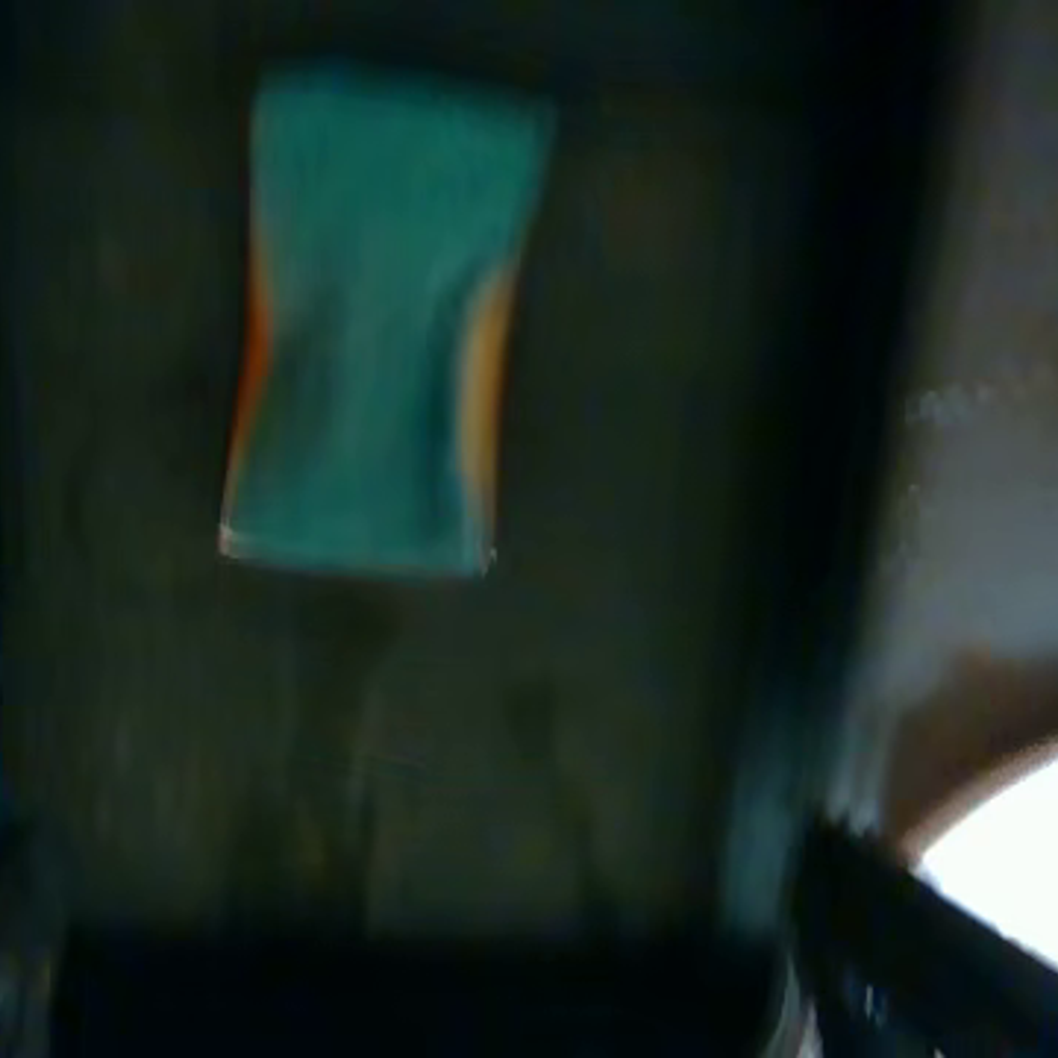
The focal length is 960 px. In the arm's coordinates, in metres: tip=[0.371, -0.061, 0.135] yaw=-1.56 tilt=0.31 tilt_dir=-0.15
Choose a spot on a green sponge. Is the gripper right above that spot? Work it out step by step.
Green sponge: at (371, 327)
Going straight down, the gripper lands at: (398, 575)
Gap right in the image ≈ -0.007 m
Gap up in the image ≈ 0.059 m
Image right, in the arm's axes = (cos(yaw), sin(yaw)) = (cos(-1.56), sin(-1.56)) = (0.011, -1.000)
Image up, in the arm's axes = (-sin(yaw), cos(yaw)) = (1.000, 0.011)
Move = gap right × image right + gap up × image up = -0.007 × (0.011, -1.000) + 0.059 × (1.000, 0.011) = (0.059, 0.008) m
Target = tip + move = (0.371, -0.061) + (0.059, 0.008) = (0.430, -0.053) m
Distance to move = √(0.059² + 0.008²) = 0.060 m
Lined up (within 0.02 m)? 0.060 ≥ 0.02, so no
